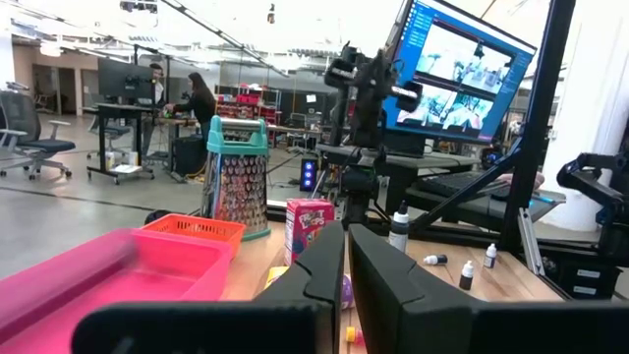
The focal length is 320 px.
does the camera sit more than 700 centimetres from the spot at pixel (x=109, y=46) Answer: no
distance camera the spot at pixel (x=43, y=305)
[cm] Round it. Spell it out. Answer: thirty-six centimetres
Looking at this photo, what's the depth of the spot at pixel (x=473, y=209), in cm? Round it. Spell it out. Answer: seventy-six centimetres
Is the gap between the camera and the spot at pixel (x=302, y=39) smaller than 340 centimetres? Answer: no
